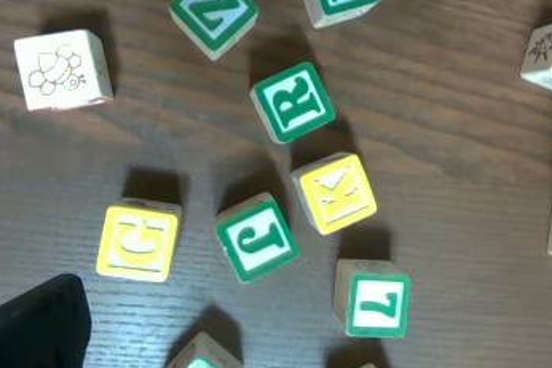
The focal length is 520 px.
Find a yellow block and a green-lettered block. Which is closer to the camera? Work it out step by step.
Yellow block: at (139, 241), depth ≈ 22.4 cm
Green-lettered block: at (375, 303), depth ≈ 24.7 cm
Compare the depths: 22.4 < 24.7
Answer: yellow block
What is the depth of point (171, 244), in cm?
22.8
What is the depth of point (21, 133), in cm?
24.2
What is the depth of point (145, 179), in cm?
25.4
